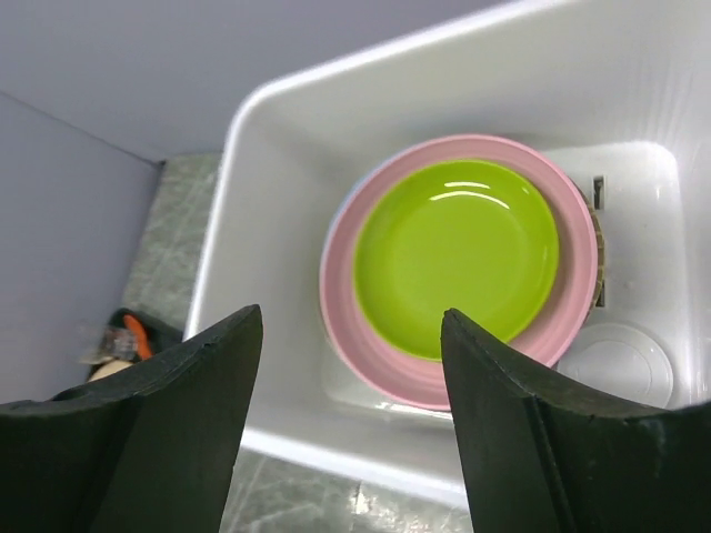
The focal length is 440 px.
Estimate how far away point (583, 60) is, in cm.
27.3
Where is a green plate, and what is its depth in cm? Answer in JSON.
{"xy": [462, 235], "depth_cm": 32.3}
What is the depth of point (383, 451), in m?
0.249
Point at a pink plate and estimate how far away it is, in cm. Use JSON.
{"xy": [411, 380], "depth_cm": 30.1}
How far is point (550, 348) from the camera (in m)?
0.265
